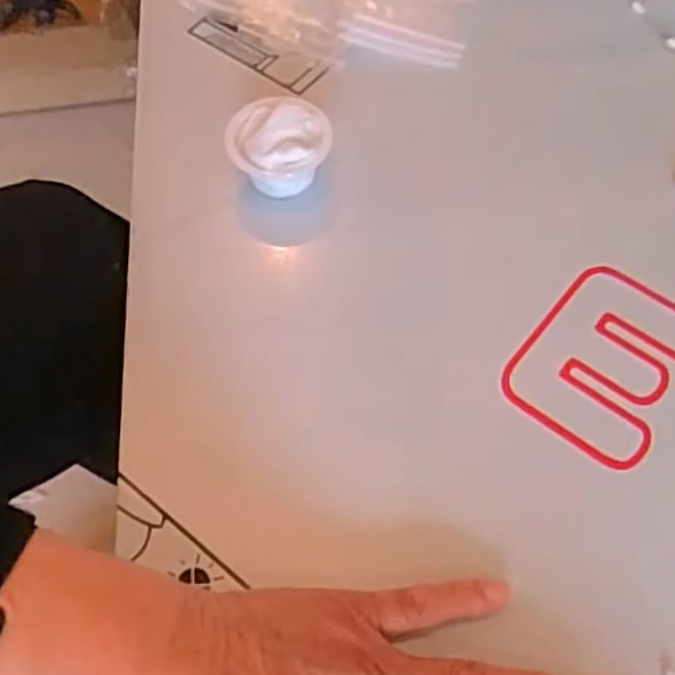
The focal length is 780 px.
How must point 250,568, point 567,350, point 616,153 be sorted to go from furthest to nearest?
point 616,153, point 567,350, point 250,568

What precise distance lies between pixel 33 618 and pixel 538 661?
7.33 inches

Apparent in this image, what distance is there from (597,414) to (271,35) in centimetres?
28.6

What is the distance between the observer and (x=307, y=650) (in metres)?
0.280

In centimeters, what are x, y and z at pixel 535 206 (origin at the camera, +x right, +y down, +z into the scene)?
(10.2, -6.7, 40.5)

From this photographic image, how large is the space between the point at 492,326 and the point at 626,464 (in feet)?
0.281

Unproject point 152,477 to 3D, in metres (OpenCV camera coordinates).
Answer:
(-0.082, 0.062, 0.345)

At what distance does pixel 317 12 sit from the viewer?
0.466 metres

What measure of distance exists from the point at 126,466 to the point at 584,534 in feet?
0.656

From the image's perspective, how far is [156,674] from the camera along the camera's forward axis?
0.254m

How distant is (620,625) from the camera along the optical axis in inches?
12.28

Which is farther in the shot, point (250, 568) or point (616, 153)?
point (616, 153)

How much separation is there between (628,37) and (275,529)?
1.154ft

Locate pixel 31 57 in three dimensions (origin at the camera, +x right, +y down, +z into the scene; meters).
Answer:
(-0.401, -0.366, 1.012)

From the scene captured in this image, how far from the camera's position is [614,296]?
382 millimetres

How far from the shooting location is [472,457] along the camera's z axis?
351 mm

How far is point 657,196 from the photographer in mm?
406

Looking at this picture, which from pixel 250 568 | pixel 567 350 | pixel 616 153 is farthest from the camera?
pixel 616 153

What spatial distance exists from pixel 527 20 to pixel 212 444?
12.41 inches

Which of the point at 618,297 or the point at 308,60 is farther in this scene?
the point at 308,60

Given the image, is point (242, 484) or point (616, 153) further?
point (616, 153)

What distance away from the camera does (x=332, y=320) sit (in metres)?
0.389

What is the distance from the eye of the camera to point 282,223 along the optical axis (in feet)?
1.357
